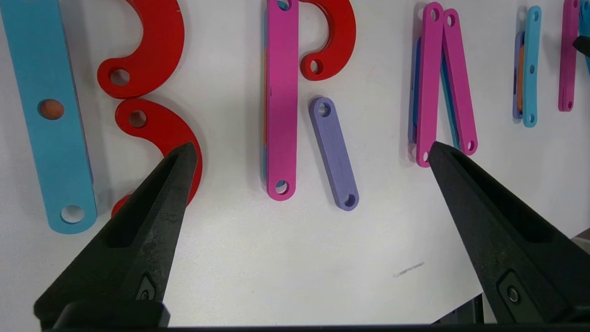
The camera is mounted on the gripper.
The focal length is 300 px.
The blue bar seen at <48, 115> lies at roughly 5.4 in from the camera.
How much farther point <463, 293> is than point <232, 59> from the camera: 5.6 in.
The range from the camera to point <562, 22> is 13.4 in.
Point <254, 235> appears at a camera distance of 8.0 in.
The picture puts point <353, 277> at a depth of 9.8 in.
